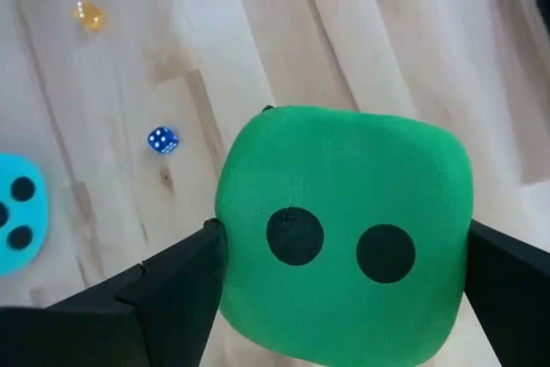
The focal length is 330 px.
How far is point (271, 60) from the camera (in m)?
0.23
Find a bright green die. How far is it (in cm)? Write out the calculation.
Position in the image: (344, 193)
Edges: (226, 226), (466, 252)
Size in pixels = sqrt((466 - 226)^2 + (252 - 226)^2) = 241 px
Actual size: about 7.1 cm
Distance = focal length * actual size / size in pixels = 330 * 7.1 / 241 = 9.7 cm
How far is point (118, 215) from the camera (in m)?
0.24
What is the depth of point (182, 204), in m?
0.23
